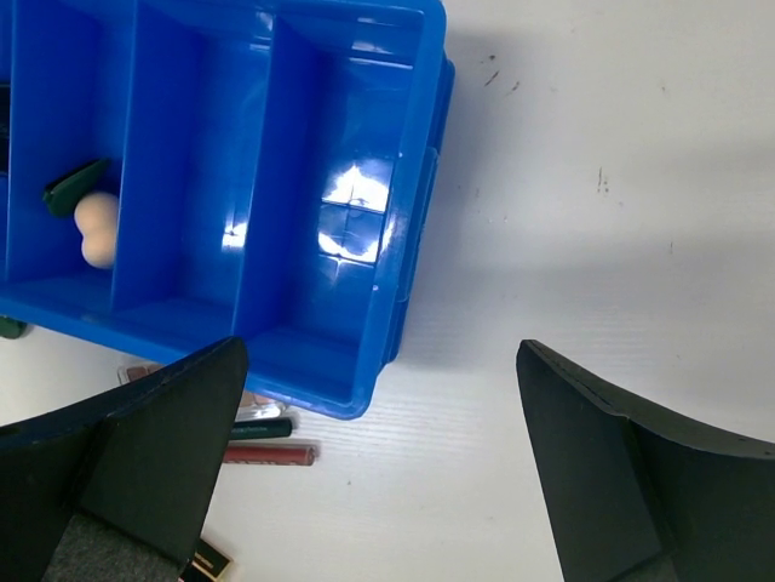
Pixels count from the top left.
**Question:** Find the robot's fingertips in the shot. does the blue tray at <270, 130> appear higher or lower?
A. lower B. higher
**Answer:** B. higher

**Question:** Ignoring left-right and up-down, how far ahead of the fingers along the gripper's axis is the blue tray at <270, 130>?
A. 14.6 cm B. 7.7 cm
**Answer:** A. 14.6 cm

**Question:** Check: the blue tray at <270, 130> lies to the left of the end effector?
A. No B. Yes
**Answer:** B. Yes

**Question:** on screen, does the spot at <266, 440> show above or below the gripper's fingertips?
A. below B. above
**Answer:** A. below

